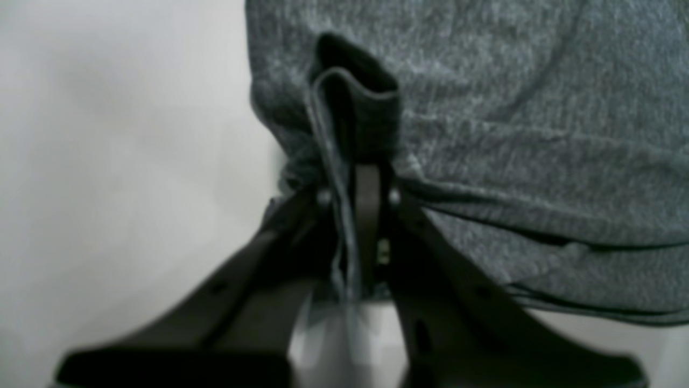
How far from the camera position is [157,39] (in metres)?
0.100

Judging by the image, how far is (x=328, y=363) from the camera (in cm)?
11.2

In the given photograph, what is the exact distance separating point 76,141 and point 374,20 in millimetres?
115

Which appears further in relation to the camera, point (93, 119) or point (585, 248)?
point (585, 248)

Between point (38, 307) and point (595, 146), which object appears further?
point (595, 146)

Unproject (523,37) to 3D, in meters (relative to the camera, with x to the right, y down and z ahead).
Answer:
(0.073, -0.067, 0.122)

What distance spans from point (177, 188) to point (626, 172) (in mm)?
186

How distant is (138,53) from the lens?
0.326 feet

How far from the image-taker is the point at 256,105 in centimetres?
10.7

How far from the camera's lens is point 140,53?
100 mm

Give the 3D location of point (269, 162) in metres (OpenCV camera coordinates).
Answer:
(-0.030, -0.013, 0.110)

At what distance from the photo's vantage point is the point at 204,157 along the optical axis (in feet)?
0.349

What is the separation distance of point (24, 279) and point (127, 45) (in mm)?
87

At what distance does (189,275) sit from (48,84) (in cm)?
7.8

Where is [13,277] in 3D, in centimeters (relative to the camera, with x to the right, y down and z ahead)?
(-11.4, 2.7, 9.6)

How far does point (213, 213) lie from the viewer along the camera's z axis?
0.108 m

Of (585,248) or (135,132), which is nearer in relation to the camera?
(135,132)

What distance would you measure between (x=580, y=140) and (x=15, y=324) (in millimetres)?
225

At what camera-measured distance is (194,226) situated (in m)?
0.107

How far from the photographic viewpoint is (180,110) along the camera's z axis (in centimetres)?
10.4
